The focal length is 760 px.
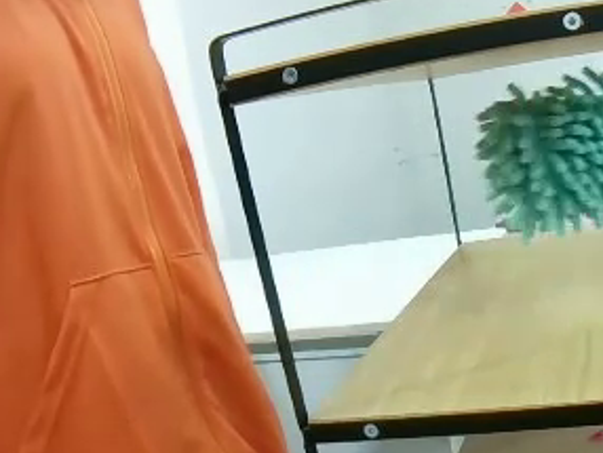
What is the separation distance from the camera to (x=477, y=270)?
61.7 cm

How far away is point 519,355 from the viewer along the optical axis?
0.410 meters

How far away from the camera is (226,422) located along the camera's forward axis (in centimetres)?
69.8

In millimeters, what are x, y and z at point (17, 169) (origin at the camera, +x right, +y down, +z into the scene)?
(-211, -46, 544)

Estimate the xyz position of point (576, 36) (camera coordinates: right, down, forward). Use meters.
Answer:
(0.110, -0.081, 0.295)

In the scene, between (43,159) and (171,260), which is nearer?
(43,159)

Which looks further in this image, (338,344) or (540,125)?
(338,344)

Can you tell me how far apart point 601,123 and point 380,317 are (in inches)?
27.90

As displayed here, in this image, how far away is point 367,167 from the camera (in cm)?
323.9

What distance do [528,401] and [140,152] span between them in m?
0.435

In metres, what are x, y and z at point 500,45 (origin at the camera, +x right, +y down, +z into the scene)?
(0.082, -0.078, 0.311)

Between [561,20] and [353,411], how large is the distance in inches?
8.55

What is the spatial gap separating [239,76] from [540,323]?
0.776 ft

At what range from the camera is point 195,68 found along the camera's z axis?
2.092m

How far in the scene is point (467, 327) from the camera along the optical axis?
18.75 inches

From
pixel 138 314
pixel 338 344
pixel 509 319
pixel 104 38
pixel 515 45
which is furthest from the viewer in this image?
pixel 338 344

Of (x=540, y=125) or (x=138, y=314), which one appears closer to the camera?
(x=540, y=125)

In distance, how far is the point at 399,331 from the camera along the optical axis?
500 mm

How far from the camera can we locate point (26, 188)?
54.8 cm

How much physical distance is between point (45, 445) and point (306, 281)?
0.954 metres

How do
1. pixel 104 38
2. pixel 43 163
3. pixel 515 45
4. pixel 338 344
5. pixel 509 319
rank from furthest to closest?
pixel 338 344 > pixel 104 38 > pixel 43 163 > pixel 509 319 > pixel 515 45

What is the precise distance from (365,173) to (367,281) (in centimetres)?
185.2

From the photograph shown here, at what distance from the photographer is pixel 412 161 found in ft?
12.193
